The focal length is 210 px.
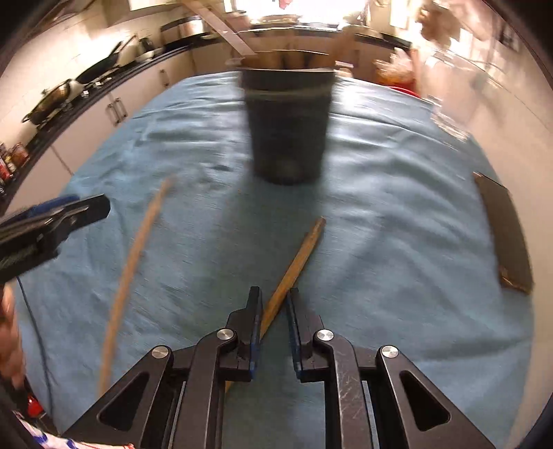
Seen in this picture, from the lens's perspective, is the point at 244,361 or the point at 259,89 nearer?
the point at 244,361

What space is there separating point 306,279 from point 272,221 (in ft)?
0.172

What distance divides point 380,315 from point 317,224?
80mm

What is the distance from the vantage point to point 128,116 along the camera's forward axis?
802 mm

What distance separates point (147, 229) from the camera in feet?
0.547

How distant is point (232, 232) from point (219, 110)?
0.229 meters

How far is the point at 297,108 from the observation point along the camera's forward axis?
0.379 feet

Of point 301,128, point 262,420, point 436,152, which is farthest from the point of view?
point 436,152

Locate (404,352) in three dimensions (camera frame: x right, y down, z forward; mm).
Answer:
(86, 74, 104)

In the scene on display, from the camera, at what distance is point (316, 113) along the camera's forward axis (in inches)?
4.85

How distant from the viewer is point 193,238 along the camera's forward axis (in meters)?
0.159

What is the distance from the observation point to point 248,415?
9.3cm

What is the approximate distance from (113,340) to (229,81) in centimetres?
48.0

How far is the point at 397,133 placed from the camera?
0.726 feet

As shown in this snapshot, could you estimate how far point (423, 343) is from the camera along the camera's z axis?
10.4 cm

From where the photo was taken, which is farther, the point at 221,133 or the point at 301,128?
the point at 221,133

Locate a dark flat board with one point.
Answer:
(506, 235)

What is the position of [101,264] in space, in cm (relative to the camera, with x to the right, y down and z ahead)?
(-16.1, 2.4, 15.1)
